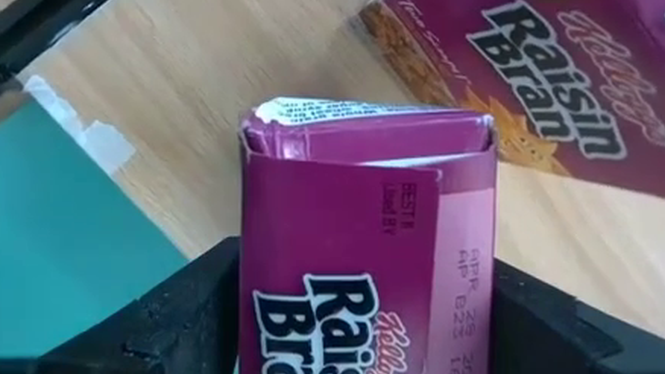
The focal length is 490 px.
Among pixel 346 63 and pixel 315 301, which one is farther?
pixel 346 63

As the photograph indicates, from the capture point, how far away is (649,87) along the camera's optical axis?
0.310 feet

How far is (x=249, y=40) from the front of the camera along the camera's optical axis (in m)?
0.187

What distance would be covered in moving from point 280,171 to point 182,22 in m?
0.137

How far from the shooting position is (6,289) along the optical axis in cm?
22.5

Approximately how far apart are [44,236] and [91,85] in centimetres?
9.3

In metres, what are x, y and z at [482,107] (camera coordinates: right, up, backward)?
(0.046, 0.025, -0.155)

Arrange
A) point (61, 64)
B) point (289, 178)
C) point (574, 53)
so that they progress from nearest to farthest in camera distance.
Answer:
point (289, 178) < point (574, 53) < point (61, 64)

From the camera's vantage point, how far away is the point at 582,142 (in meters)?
0.126

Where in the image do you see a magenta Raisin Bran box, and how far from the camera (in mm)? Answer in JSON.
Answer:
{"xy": [362, 274], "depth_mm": 70}

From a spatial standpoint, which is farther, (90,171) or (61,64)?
(90,171)

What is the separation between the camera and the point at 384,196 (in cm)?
6.8

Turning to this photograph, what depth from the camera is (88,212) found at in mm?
229

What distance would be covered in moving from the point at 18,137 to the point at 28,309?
8.4cm

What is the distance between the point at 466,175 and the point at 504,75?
0.071m

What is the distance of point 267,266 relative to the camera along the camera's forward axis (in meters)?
0.069

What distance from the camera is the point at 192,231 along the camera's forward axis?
19.5 cm

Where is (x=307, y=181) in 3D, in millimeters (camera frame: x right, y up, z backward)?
(-4, 1, -67)
